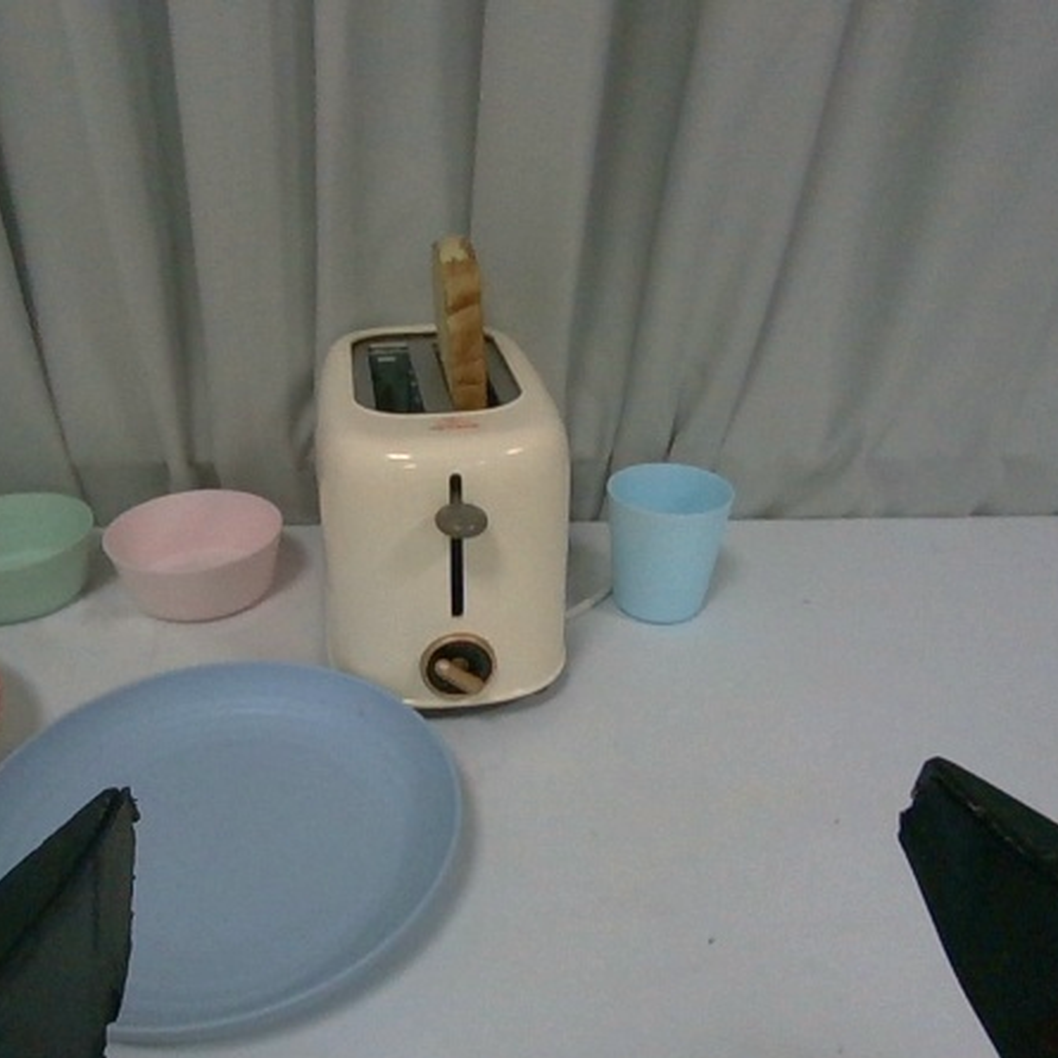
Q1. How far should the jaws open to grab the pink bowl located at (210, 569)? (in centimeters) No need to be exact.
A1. That'd be about 11 cm.

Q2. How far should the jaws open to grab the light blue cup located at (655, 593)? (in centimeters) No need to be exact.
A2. That'd be about 7 cm.

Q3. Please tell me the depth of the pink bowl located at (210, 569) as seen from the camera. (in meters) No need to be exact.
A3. Roughly 0.59 m.

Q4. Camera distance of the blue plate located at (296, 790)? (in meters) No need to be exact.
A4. That's 0.48 m.

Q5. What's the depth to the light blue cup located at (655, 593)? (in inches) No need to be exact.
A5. Roughly 23 in from the viewpoint.

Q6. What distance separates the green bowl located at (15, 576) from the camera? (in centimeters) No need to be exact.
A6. Somewhere near 60 cm.

